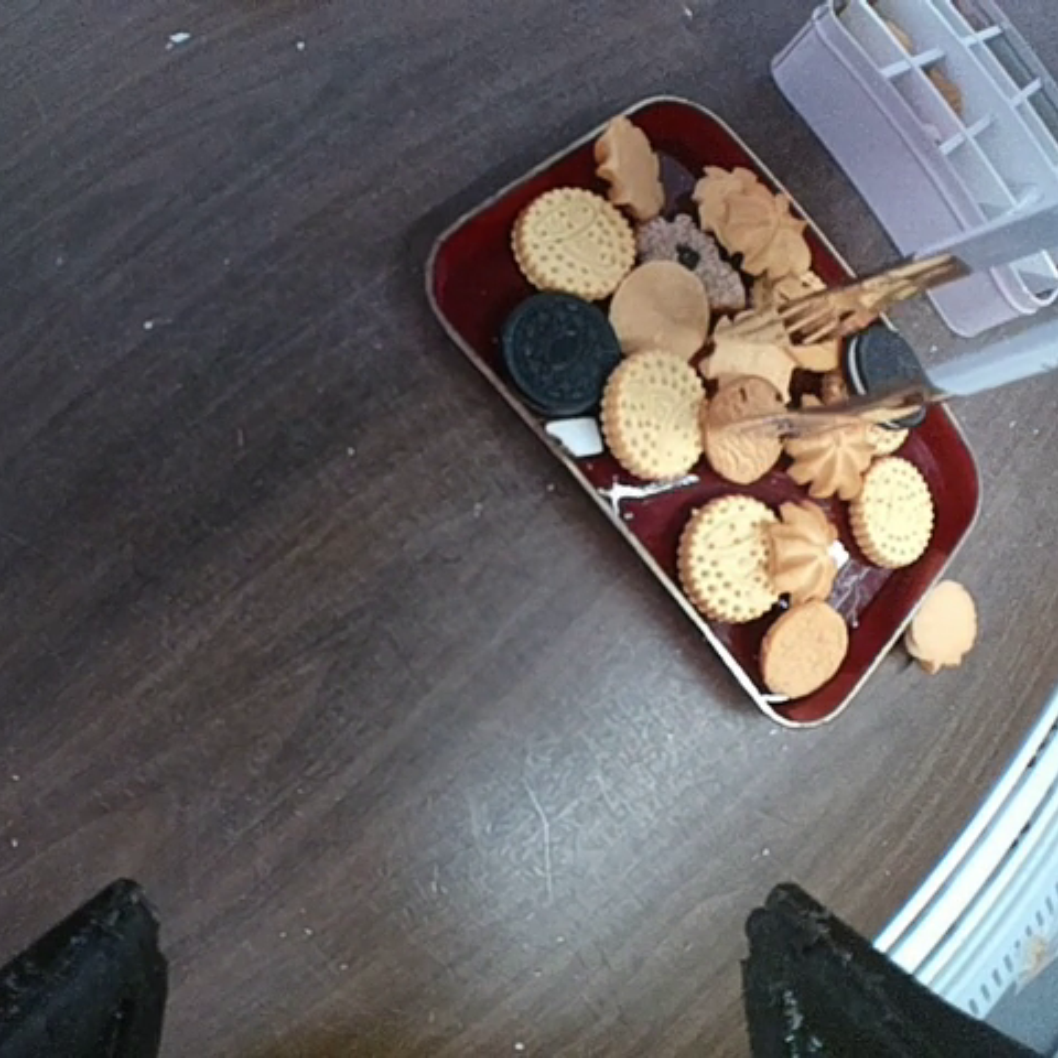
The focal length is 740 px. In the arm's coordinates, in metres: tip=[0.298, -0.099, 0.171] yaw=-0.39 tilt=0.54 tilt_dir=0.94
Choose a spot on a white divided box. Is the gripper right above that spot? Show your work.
White divided box: at (940, 164)
Going straight down, the gripper lands at: (387, 745)
Gap right in the picture: about 0.240 m
Gap up in the picture: about 0.247 m
Picture right, in the arm's axes = (cos(yaw), sin(yaw)) = (cos(-0.39), sin(-0.39)) = (0.925, -0.380)
Picture up, in the arm's axes = (-sin(yaw), cos(yaw)) = (0.380, 0.925)
Move = gap right * picture right + gap up * picture up = 0.240 * (0.925, -0.380) + 0.247 * (0.380, 0.925) = (0.316, 0.137) m
Target = tip + move = (0.298, -0.099) + (0.316, 0.137) = (0.614, 0.038) m
Length of the move = sqrt(0.316^2 + 0.137^2) = 0.344 m
Lined up (within 0.02 m)? 0.344 >= 0.02, so no
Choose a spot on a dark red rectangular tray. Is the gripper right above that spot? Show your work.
Dark red rectangular tray: at (479, 285)
Going straight down, the gripper lands at: (387, 745)
Gap right in the picture: about 0.031 m
Gap up in the picture: about 0.169 m
Picture right, in the arm's axes = (cos(yaw), sin(yaw)) = (cos(-0.39), sin(-0.39)) = (0.925, -0.380)
Picture up, in the arm's axes = (-sin(yaw), cos(yaw)) = (0.380, 0.925)
Move = gap right * picture right + gap up * picture up = 0.031 * (0.925, -0.380) + 0.169 * (0.380, 0.925) = (0.093, 0.145) m
Target = tip + move = (0.298, -0.099) + (0.093, 0.145) = (0.391, 0.046) m
Length of the move = sqrt(0.093^2 + 0.145^2) = 0.172 m
Lined up (within 0.02 m)? 0.172 >= 0.02, so no
